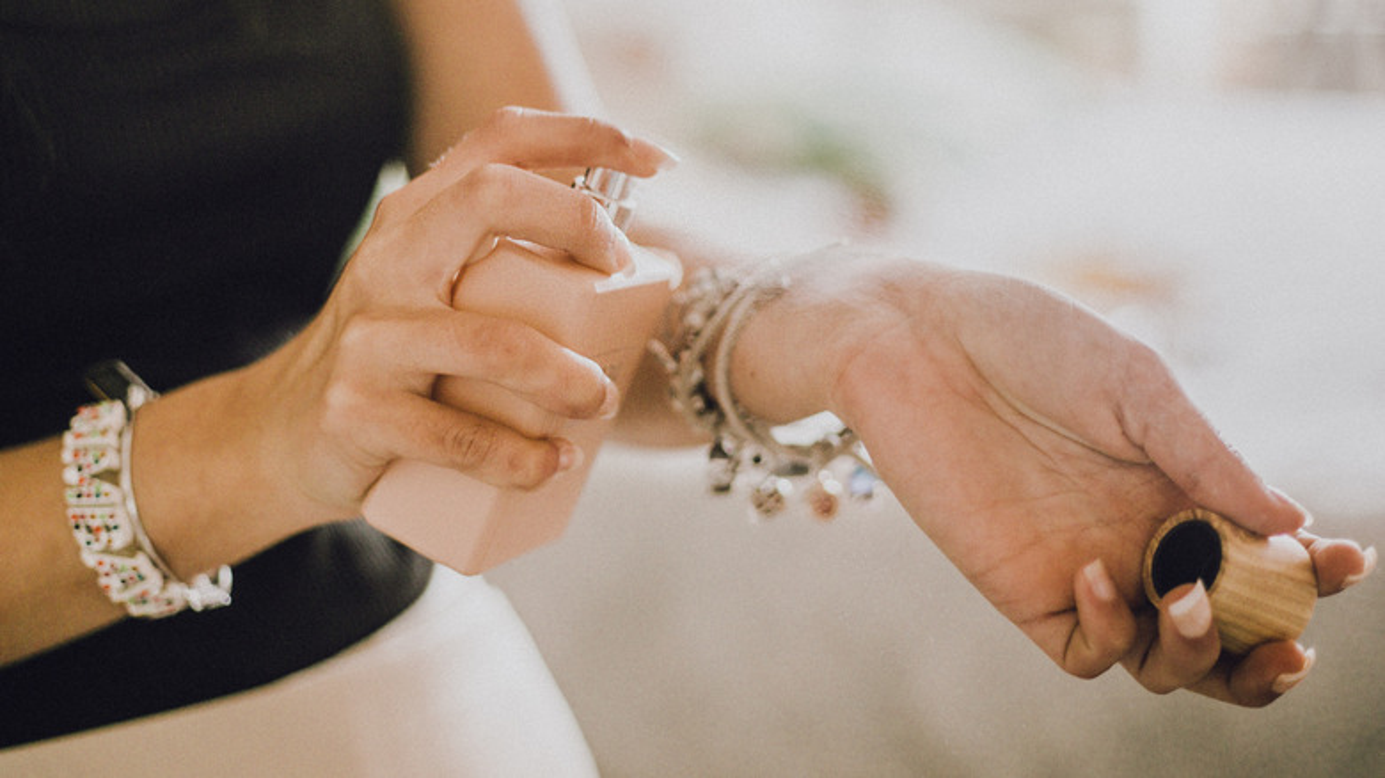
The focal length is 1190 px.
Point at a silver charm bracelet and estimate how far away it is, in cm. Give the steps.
Pixel: (732, 421)
Endpoints: (686, 286), (821, 517)
Size in the image = √((821 - 686)² + (517 - 286)²) = 268 px
True size ≈ 8.0 cm
Distance = focal length · true size / size in the image = 1190 · 8.0 / 268 = 35.5 cm
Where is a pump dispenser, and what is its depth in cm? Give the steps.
Pixel: (569, 322)
Endpoints: (437, 560), (629, 180)
Size in the image = √((629 - 437)² + (560 - 180)²) = 426 px
True size ≈ 9.8 cm
Distance = focal length · true size / size in the image = 1190 · 9.8 / 426 = 27.4 cm
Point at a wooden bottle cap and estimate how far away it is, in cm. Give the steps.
Pixel: (1234, 576)
Endpoints: (1153, 539), (1311, 613)
Size in the image = √((1311 - 1153)² + (613 - 539)²) = 174 px
True size ≈ 3.8 cm
Distance = focal length · true size / size in the image = 1190 · 3.8 / 174 = 26.0 cm
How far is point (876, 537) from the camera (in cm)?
46.5
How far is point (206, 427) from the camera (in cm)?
29.8
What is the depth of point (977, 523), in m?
0.285
